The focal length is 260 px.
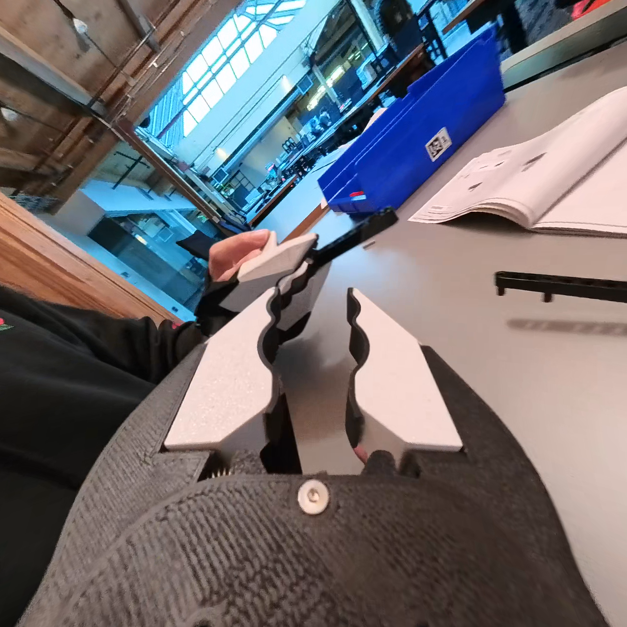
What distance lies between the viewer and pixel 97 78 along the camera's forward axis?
12.369ft

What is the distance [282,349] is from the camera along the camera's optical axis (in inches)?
15.35

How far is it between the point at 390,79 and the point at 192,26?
318.5cm

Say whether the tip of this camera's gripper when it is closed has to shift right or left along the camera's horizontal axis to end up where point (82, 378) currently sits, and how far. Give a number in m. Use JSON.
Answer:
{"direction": "left", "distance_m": 0.230}

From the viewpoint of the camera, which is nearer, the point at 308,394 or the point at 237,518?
the point at 237,518

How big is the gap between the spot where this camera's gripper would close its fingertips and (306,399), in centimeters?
16.3

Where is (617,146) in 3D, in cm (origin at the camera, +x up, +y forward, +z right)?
(13.5, 21.2, 24.5)

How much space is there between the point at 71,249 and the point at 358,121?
12.501 ft

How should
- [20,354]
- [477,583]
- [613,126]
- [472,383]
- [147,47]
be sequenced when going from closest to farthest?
[477,583]
[472,383]
[613,126]
[20,354]
[147,47]

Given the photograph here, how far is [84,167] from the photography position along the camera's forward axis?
14.159 ft

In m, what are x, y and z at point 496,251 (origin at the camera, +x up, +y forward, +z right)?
(0.055, 0.234, 0.163)

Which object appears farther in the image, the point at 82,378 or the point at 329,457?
the point at 82,378

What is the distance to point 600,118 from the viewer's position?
0.692ft

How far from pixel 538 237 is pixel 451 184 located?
0.655 ft

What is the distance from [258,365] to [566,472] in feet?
0.485

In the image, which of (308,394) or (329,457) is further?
(308,394)

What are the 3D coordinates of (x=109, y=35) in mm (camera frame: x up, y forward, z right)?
(3620, 3421, -2652)

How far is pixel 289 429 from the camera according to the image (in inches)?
11.31

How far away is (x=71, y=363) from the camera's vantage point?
264 mm

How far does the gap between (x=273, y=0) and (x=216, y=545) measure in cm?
741.7

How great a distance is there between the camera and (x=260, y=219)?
3149 mm

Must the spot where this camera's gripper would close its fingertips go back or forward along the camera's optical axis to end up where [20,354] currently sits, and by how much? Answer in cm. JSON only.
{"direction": "forward", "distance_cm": 8.6}

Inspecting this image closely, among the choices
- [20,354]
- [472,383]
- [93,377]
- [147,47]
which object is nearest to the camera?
[472,383]

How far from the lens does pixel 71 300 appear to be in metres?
0.696

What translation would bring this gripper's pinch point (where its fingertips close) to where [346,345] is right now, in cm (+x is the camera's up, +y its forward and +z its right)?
(-5.0, 13.9, 3.7)

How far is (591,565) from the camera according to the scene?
0.326 ft

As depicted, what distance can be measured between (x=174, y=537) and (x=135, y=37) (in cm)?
592.1
